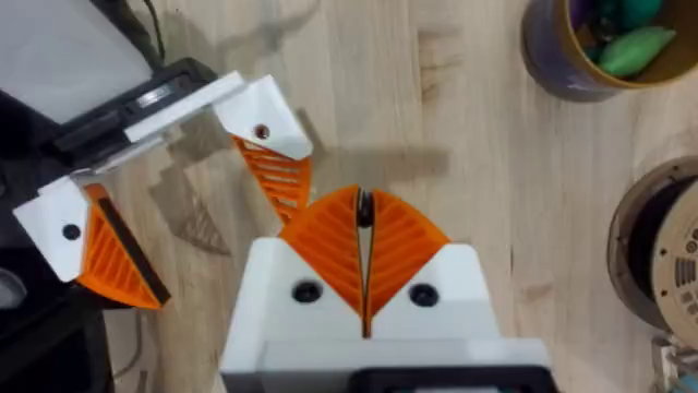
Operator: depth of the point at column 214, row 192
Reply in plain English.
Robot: I'd estimate 418 millimetres.
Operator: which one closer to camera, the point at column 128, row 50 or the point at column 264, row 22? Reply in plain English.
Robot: The nearer one is the point at column 128, row 50.
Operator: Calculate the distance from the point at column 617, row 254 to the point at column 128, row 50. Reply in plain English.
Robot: Just about 501 millimetres.
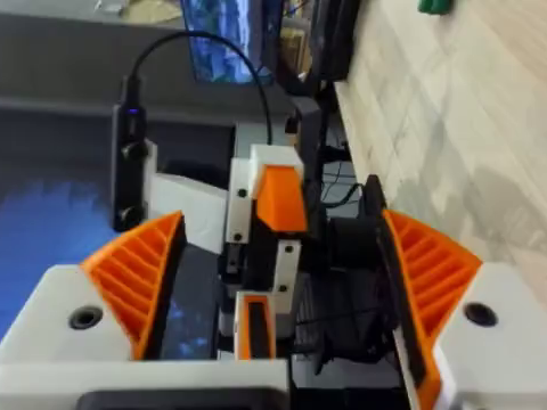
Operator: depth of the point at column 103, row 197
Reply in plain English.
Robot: I'd estimate 2596 millimetres.
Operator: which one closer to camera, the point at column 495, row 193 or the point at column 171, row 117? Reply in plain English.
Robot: The nearer one is the point at column 495, row 193.
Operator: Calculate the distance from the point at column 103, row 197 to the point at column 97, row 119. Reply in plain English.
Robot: Just about 757 millimetres.
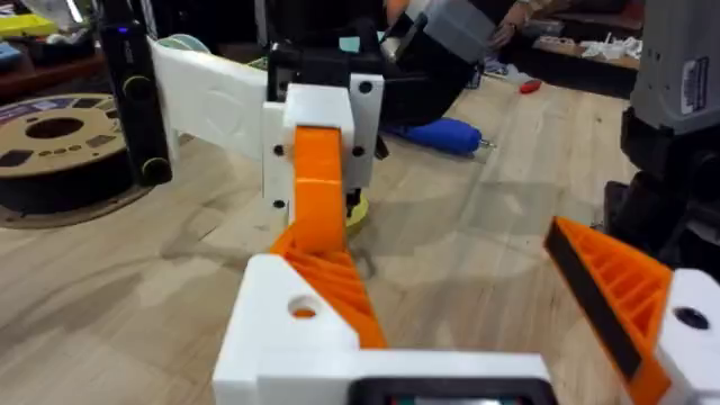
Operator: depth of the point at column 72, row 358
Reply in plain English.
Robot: I'd estimate 309 millimetres.
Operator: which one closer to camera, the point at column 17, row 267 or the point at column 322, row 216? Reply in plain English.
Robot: The nearer one is the point at column 322, row 216.
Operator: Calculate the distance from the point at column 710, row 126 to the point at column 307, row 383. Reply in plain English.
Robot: Just about 389 millimetres.
